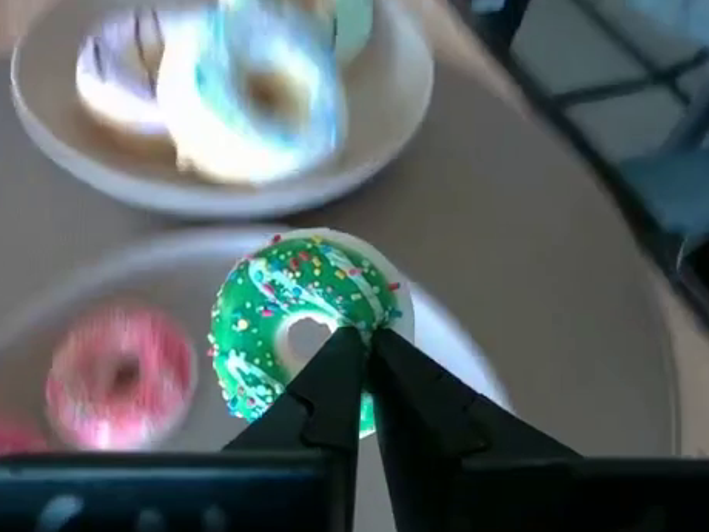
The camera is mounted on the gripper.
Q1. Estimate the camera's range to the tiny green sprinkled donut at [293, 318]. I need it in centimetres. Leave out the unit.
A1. 11.3

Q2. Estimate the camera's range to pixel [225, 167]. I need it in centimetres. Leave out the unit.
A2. 19.8

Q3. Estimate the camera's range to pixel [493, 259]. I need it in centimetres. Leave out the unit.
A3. 24.6

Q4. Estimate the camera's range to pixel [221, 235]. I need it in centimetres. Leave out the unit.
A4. 20.4

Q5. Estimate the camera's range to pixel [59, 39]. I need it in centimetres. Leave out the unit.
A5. 24.5

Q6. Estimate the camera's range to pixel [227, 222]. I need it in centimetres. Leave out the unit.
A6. 21.8

